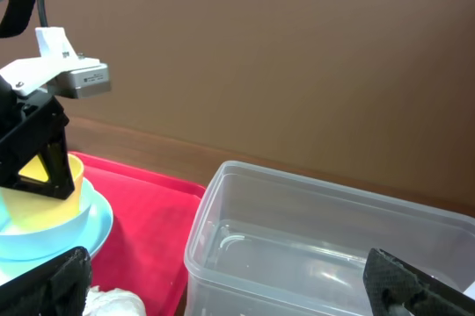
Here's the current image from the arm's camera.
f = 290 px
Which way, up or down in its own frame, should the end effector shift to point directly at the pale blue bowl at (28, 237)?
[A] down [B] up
A
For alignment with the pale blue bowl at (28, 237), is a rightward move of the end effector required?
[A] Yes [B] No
B
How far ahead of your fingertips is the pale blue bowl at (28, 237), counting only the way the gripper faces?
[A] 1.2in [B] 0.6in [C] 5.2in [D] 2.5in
C
